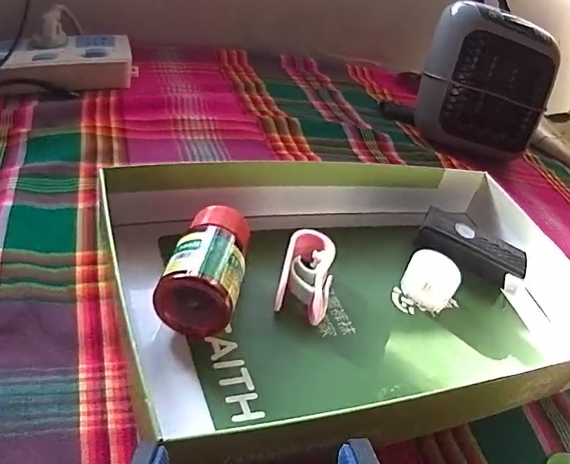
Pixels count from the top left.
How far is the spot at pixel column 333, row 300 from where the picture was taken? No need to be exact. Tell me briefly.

That's 9 in.

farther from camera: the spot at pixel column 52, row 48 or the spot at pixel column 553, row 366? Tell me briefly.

Probably the spot at pixel column 52, row 48.

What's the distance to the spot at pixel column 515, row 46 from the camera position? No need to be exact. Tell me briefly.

The camera is 15 in from the spot at pixel column 515, row 46.

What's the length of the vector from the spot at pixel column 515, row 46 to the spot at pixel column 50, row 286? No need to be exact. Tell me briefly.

The distance is about 15 in.

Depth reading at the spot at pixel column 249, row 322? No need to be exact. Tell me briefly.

The camera is 8 in from the spot at pixel column 249, row 322.

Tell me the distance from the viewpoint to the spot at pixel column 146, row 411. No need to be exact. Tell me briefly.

Somewhere near 5 in.

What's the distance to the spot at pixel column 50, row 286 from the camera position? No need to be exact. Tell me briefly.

Roughly 8 in.

